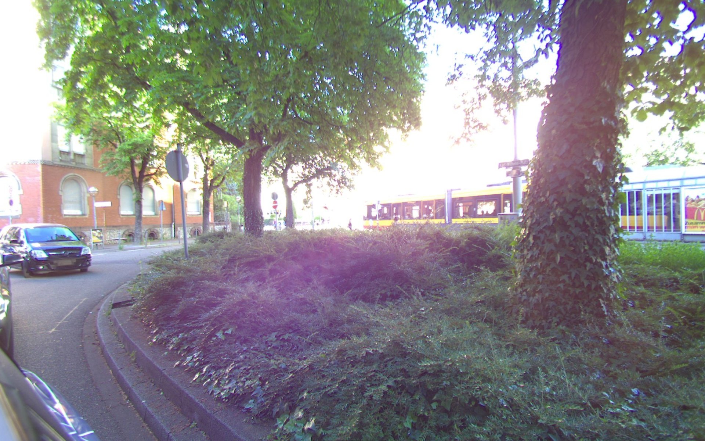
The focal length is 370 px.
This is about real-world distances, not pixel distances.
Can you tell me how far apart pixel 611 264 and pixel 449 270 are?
2225 mm

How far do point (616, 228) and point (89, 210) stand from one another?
2984 cm

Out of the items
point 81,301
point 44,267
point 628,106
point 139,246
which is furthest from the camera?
point 139,246

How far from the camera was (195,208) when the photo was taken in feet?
114

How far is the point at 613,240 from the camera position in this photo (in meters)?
2.97

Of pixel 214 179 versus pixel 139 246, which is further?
pixel 214 179

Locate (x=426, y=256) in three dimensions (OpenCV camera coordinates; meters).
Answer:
(1.25, 0.56, 5.72)

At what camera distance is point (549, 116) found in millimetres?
3327

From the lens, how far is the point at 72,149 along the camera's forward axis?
24163mm

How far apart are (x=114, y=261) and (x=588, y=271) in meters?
17.4

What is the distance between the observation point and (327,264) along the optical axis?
5.33 m

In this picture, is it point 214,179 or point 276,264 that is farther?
point 214,179

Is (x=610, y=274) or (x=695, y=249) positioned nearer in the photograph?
(x=610, y=274)

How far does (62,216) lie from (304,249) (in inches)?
968

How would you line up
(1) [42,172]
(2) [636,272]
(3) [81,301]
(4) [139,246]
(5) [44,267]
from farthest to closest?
(4) [139,246]
(1) [42,172]
(5) [44,267]
(3) [81,301]
(2) [636,272]

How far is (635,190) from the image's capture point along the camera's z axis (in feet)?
10.0

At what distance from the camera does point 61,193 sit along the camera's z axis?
76.2ft

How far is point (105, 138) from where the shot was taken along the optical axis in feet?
77.7

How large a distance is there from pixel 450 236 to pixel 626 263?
3592 millimetres

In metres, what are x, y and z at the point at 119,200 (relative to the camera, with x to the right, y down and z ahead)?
(-17.27, -1.35, 27.77)

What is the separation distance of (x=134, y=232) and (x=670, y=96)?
32.5m

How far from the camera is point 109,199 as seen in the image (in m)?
27.0

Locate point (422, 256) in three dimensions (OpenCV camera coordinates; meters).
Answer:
(1.15, 0.55, 5.57)
